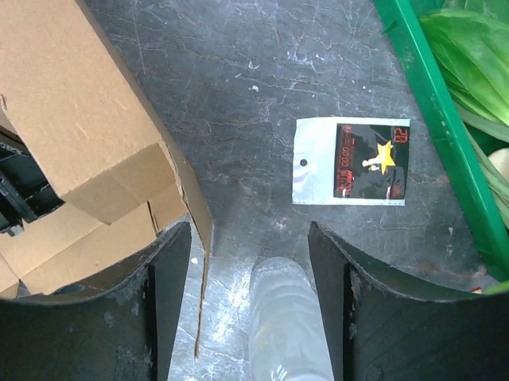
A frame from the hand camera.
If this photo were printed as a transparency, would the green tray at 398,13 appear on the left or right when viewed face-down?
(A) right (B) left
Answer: (B) left
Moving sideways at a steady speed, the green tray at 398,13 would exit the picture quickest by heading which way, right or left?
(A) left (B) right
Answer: (B) right
